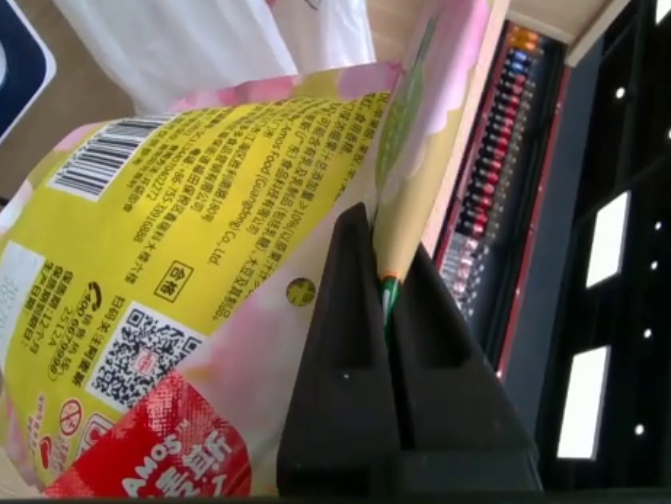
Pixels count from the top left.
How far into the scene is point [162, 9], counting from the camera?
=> 22.3 centimetres
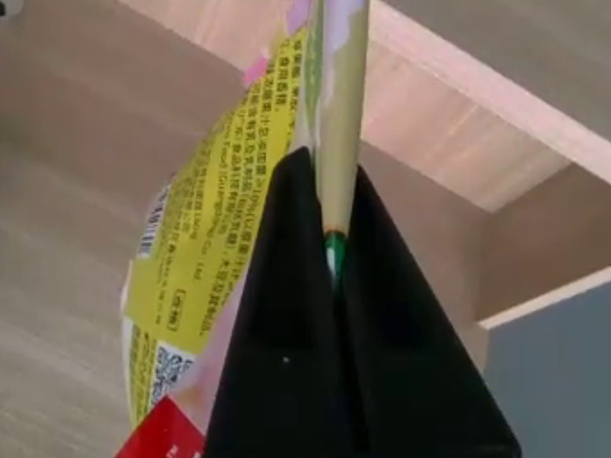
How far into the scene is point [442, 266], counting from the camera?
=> 61.5 centimetres
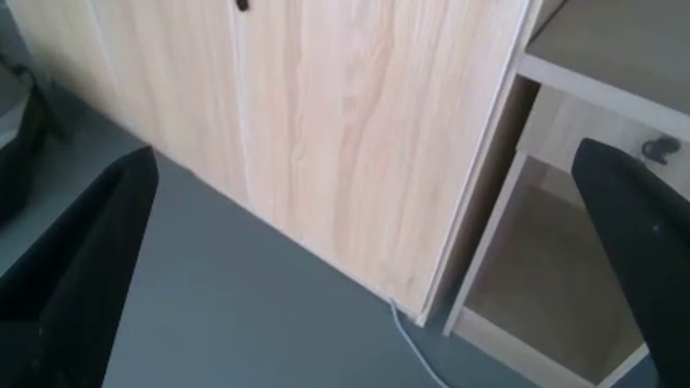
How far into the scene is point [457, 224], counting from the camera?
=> 78.9 centimetres
